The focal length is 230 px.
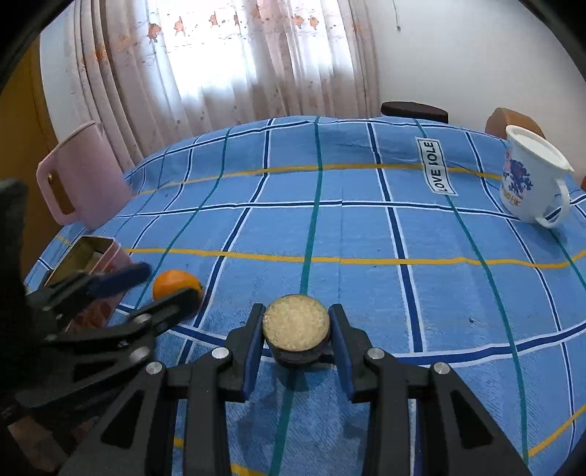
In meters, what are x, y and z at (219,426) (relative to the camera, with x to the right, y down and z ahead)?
(-0.020, 0.047, 0.044)

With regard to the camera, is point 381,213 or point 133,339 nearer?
point 133,339

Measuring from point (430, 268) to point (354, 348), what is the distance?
0.108 metres

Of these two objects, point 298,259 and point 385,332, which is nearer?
point 385,332

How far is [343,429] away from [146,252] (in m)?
0.263

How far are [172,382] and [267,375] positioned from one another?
7.1 cm

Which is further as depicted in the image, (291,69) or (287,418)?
(291,69)

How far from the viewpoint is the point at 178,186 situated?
1.113 ft

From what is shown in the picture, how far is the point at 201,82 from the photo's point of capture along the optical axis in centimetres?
84.3

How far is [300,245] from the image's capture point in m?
0.192

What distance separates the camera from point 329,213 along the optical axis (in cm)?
21.6

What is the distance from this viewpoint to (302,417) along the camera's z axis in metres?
0.098

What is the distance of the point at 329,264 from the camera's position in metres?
0.172

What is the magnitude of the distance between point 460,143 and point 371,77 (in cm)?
208.5

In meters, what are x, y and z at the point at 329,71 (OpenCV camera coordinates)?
(0.268, -1.417, 1.325)

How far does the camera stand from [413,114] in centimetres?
134.4

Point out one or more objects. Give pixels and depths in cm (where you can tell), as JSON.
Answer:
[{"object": "curtain", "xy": [234, 62]}, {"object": "small round dish", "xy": [296, 331], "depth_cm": 10.1}, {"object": "blue checked tabletop", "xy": [366, 227], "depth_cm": 19.4}]

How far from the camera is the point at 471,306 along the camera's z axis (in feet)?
0.385
